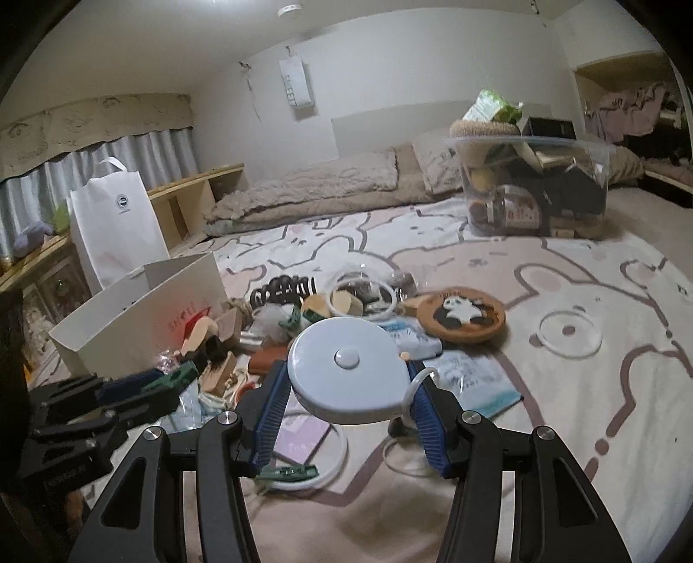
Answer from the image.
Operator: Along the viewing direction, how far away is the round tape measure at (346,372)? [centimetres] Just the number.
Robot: 10.8
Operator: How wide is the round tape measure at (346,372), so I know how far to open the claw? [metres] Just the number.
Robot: 0.048
